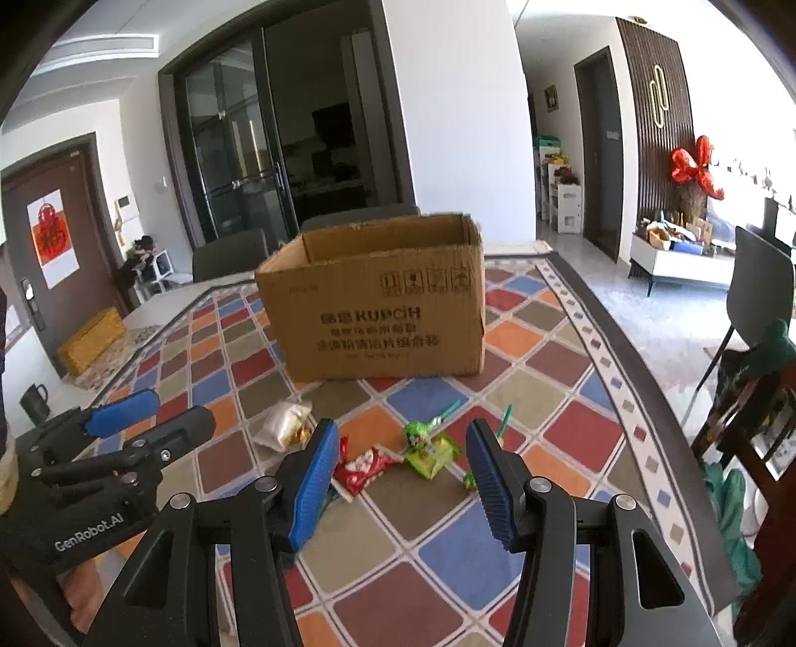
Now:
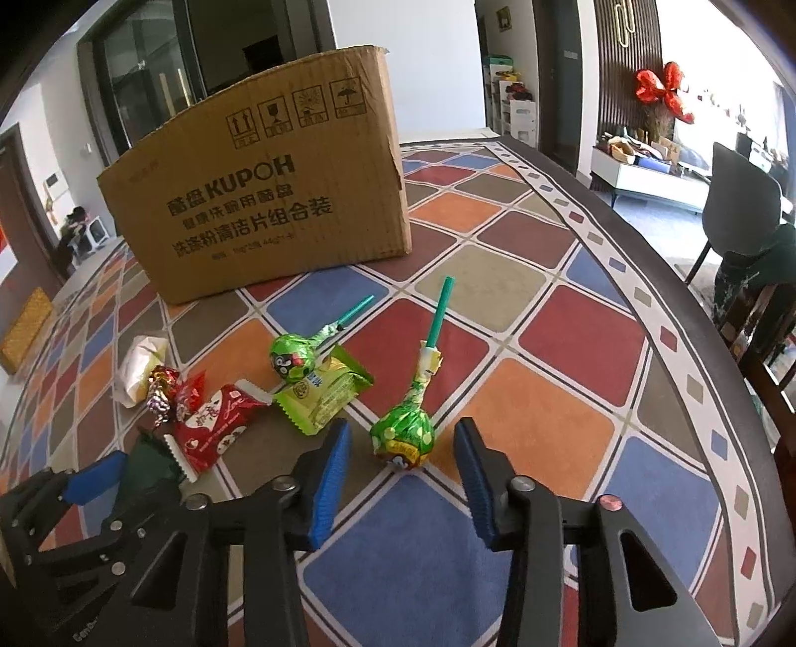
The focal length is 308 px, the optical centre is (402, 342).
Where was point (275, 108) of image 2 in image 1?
[414, 276]
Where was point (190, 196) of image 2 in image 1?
[341, 315]
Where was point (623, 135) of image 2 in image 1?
[660, 219]
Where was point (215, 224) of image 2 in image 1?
[355, 337]
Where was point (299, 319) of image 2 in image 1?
[411, 410]
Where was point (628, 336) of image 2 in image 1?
[611, 432]
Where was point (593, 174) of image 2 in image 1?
[632, 261]
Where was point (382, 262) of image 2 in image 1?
[463, 377]
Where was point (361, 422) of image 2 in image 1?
[454, 473]
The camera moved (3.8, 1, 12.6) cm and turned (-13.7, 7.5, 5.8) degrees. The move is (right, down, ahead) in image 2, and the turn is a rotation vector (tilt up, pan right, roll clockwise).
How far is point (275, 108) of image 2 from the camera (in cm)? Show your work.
Same point in image 1: (414, 276)
Lens distortion: too large to triangulate
Estimated depth ~ 12.2 cm
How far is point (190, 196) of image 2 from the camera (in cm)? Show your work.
Same point in image 1: (341, 315)
Lens distortion: too large to triangulate
Estimated depth ~ 15.4 cm
